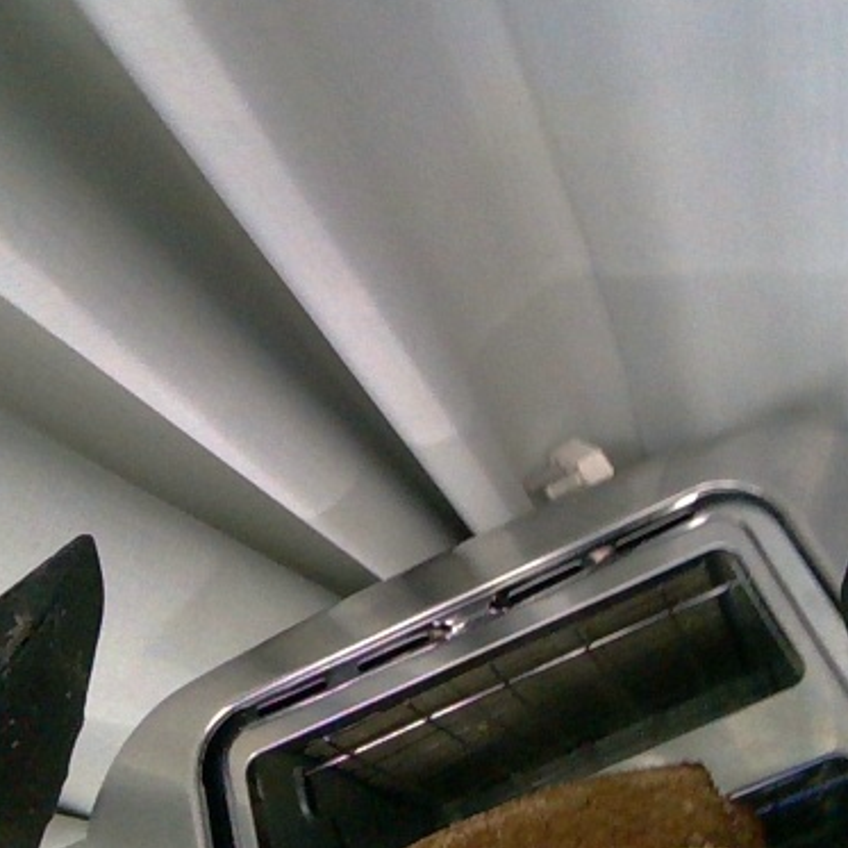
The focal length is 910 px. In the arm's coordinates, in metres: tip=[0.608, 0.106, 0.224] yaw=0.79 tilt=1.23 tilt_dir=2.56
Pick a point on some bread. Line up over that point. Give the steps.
Bread: at (658, 830)
Spot straight below the gripper: (667, 767)
Gap right in the picture ≈ -0.003 m
Gap up in the picture ≈ -0.011 m
Picture right, in the arm's axes = (cos(yaw), sin(yaw)) = (cos(0.79), sin(0.79)) = (0.704, 0.710)
Picture up, in the arm's axes = (-sin(yaw), cos(yaw)) = (-0.710, 0.704)
Move = gap right × picture right + gap up × picture up = -0.003 × (0.704, 0.710) + (-0.011) × (-0.710, 0.704) = (0.006, -0.010) m
New position = tip + move = (0.608, 0.106) + (0.006, -0.010) = (0.614, 0.096) m
Length of the move = √(0.006² + (-0.010)²) = 0.012 m
Lined up before the move (within 0.02 m)? 0.012 < 0.02, so yes
